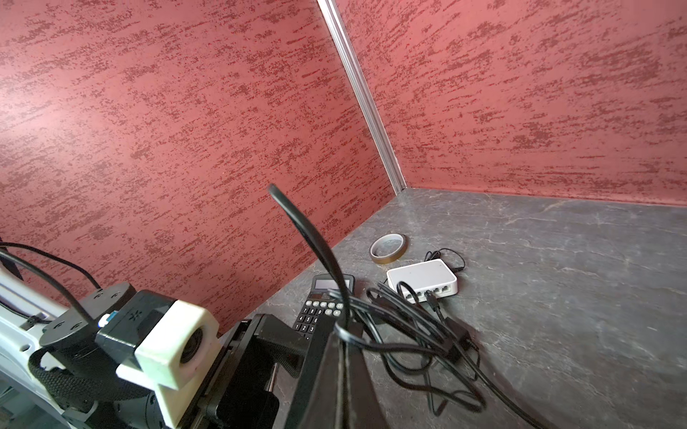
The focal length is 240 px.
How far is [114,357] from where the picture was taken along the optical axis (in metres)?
0.13

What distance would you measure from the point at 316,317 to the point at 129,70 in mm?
646

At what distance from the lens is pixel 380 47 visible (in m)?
0.65

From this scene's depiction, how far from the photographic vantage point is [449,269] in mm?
450

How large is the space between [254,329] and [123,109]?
610 millimetres

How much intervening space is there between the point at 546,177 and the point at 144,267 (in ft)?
3.02

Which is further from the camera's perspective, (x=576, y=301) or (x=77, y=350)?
(x=576, y=301)

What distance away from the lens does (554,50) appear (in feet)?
1.24

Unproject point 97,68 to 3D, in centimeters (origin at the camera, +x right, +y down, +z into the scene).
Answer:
(-51.4, -27.8, 51.1)

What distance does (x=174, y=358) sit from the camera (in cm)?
12.0

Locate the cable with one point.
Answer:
(308, 238)

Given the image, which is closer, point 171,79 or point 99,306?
point 99,306

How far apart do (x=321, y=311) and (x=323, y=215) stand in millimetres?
349

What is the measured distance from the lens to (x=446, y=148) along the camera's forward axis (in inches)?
25.77

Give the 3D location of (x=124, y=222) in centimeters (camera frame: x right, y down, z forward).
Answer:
(-50.0, 3.1, 56.1)

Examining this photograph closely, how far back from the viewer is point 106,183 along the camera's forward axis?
53.9cm

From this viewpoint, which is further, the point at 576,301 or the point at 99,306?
the point at 576,301

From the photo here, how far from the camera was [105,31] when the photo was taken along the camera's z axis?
0.51m
